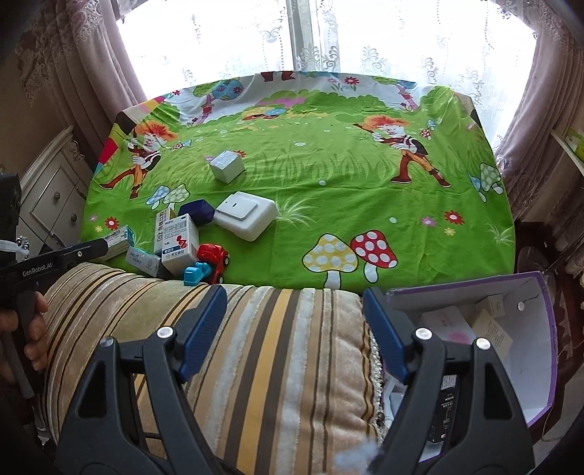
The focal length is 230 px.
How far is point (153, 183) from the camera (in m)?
0.398
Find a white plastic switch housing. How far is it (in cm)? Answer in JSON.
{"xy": [244, 216], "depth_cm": 28.0}
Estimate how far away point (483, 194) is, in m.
0.283
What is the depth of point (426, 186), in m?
0.322
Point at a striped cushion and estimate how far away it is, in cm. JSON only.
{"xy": [263, 350], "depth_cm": 13.9}
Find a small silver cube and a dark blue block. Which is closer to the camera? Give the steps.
Small silver cube: pixel (226, 166), depth: about 34.0 cm
Dark blue block: pixel (197, 212), depth: about 28.5 cm
Compare the depths: 28.5 < 34.0
Closer to the camera: dark blue block
